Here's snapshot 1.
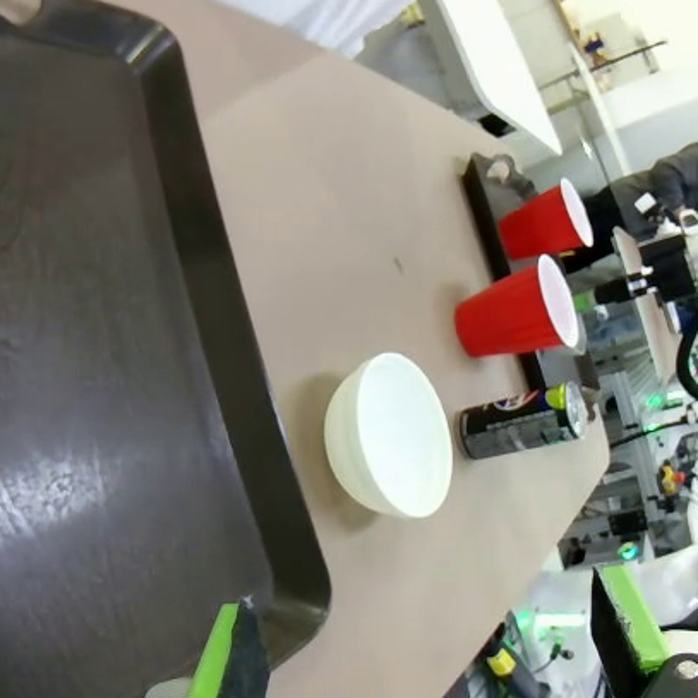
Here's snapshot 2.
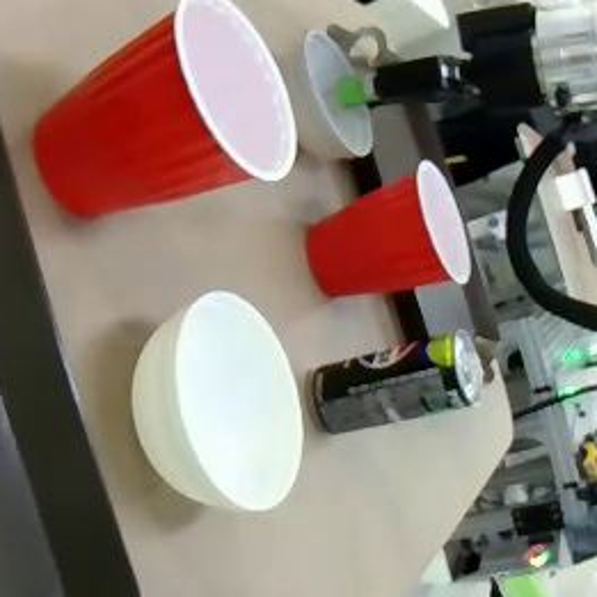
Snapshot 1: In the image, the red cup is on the right.
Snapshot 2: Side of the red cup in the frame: left.
